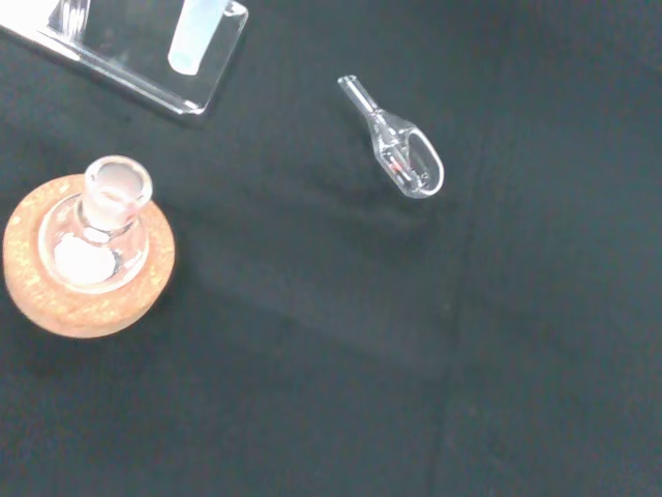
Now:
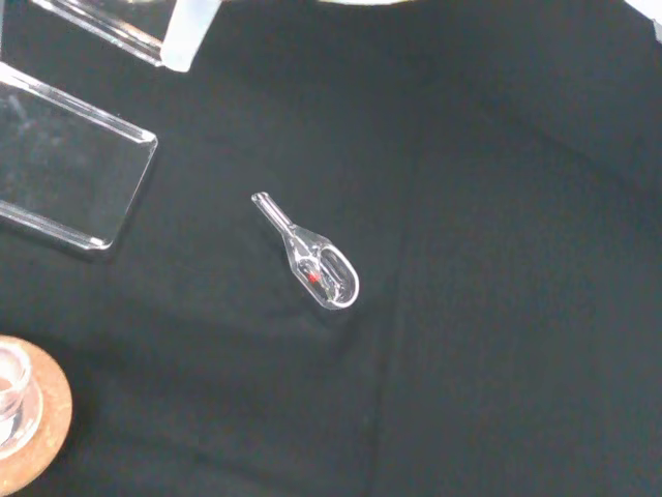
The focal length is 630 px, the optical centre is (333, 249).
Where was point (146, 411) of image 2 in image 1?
[238, 272]
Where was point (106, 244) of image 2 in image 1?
[199, 109]
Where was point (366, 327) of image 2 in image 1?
[447, 220]
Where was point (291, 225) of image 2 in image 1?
[377, 109]
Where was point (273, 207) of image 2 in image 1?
[360, 90]
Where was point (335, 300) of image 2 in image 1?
[419, 188]
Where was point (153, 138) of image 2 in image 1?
[244, 11]
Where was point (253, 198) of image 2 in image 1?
[340, 80]
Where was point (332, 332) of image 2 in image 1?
[414, 221]
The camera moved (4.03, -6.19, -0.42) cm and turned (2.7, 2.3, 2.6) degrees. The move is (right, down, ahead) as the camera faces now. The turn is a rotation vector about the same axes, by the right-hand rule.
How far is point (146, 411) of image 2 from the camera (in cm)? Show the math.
Match in image 1: (238, 272)
Lens distortion: small
Corrected for the turn = (238, 272) rotated by (-2.7, -2.3, -2.6) degrees = (213, 307)
Shift in y = 307 − 411 = -104 px
Pixels from centre = 307 − 249 = 58 px
Depth = (focal length × move down − pixels from centre × move ahead) / shift = (630 × (-6.19) − 58 × (-0.42)) / (-104) = (-3899.7 − (-24.36)) / (-104) = -3875.34 / (-104) = 37.3 cm
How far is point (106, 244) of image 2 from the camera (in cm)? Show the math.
Match in image 1: (199, 109)
Lens distortion: small
Corrected for the turn = (199, 109) rotated by (-2.7, -2.3, -2.6) degrees = (168, 145)
Shift in y = 145 − 244 = -99 px
Pixels from centre = 145 − 249 = -104 px
Depth = (focal length × move down − pixels from centre × move ahead) / shift = (630 × (-6.19) − (-104) × (-0.42)) / (-99) = (-3899.7 − 43.68) / (-99) = -3943.38 / (-99) = 39.8 cm
